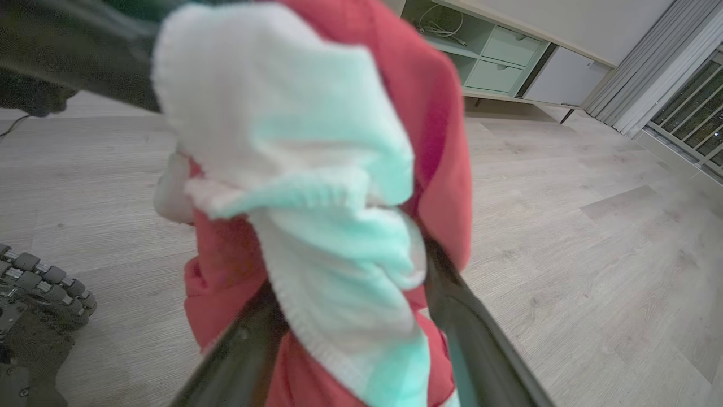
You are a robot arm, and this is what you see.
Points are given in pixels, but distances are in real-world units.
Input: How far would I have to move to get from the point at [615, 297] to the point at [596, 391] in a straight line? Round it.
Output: About 18 inches.
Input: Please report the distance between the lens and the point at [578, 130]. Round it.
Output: About 95 inches.
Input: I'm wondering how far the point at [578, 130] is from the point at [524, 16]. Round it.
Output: About 49 inches.
